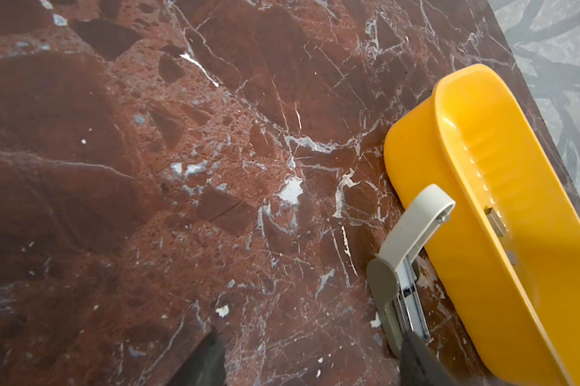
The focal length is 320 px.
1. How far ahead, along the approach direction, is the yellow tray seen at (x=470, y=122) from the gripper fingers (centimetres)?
Still 26.2 cm.
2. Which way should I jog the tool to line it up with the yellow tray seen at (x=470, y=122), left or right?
Right, judging by the image.
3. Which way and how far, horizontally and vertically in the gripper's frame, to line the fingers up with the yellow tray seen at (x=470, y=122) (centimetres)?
It's 17.3 cm to the right and 2.6 cm down.
